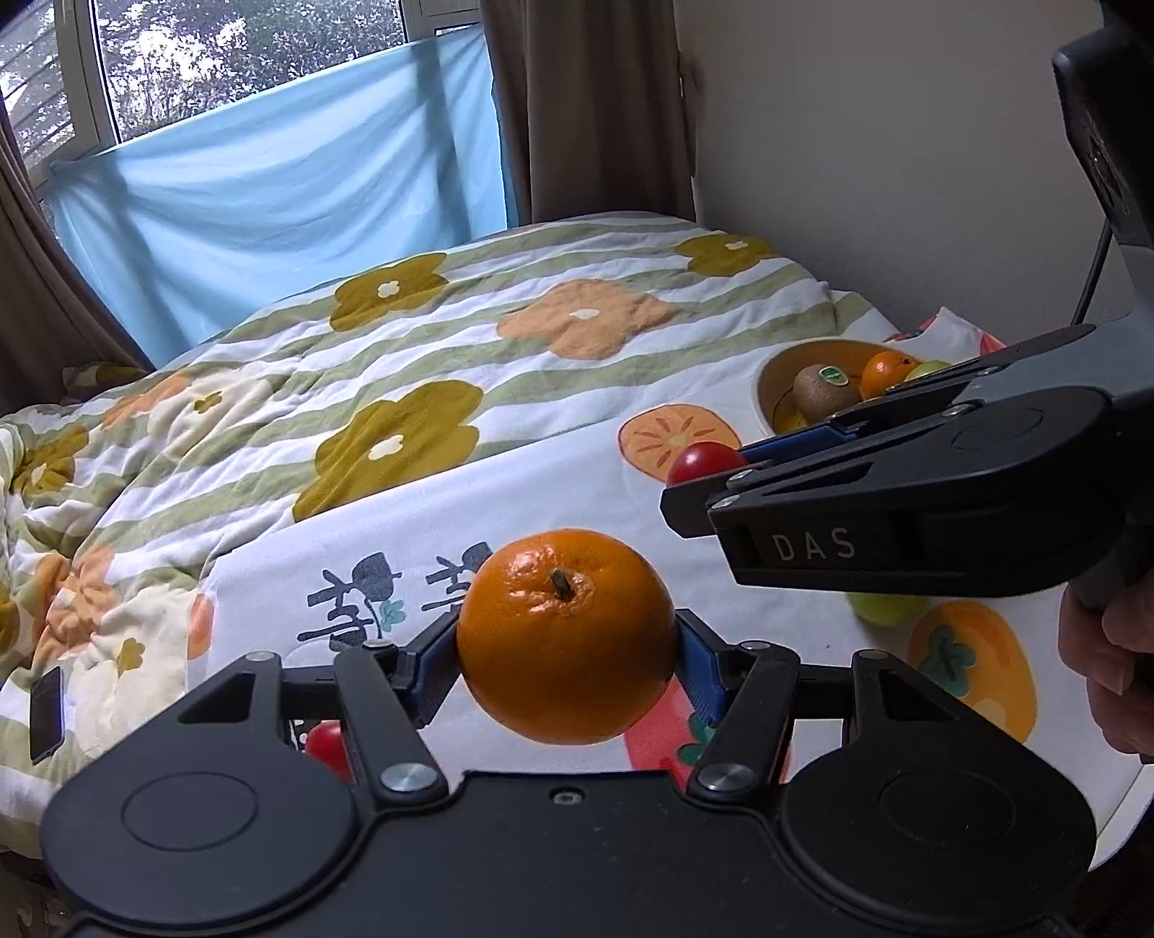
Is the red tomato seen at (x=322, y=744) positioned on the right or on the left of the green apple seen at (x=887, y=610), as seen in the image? left
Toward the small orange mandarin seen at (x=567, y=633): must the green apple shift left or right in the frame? left
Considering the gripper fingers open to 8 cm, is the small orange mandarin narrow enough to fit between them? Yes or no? yes
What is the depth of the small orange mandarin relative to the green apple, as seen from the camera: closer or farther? closer
